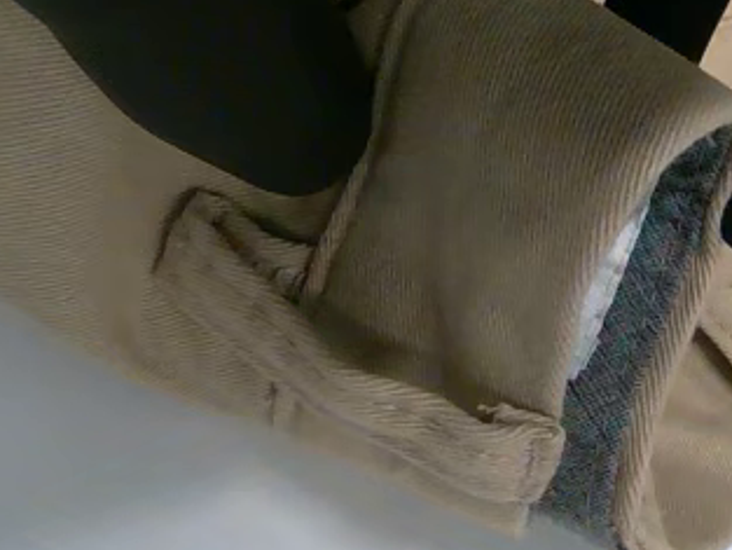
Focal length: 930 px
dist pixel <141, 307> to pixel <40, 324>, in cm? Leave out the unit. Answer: 1.5
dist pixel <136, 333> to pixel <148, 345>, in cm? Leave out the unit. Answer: 0.2
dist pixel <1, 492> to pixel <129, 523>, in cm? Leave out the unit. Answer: 1.6
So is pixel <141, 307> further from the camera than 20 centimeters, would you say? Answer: no
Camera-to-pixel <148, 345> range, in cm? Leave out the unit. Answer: 12.8
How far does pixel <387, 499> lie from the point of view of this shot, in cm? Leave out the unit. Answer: 14.3
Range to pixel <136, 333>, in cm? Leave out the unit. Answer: 12.7
